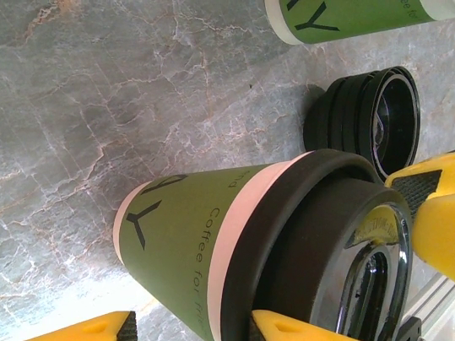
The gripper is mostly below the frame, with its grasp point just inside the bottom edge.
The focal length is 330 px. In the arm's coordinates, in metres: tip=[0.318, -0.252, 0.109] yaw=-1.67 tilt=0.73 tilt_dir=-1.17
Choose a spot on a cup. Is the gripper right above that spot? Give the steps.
Cup: at (181, 245)
Spot straight below the gripper: (72, 252)
Error right in the picture ≈ 0.012 m
Error up in the picture ≈ 0.017 m
Picture right, in the arm's axes = (cos(yaw), sin(yaw)) = (cos(-1.67), sin(-1.67)) = (-0.099, -0.995)
Picture up, in the arm's axes = (-sin(yaw), cos(yaw)) = (0.995, -0.099)
Move = error right * picture right + error up * picture up = 0.012 * (-0.099, -0.995) + 0.017 * (0.995, -0.099) = (0.016, -0.014) m
New position = tip + move = (0.318, -0.252) + (0.016, -0.014) = (0.334, -0.266) m
Distance to move = sqrt(0.016^2 + (-0.014)^2) = 0.021 m
Lined up (within 0.02 m)? 0.021 >= 0.02, so no
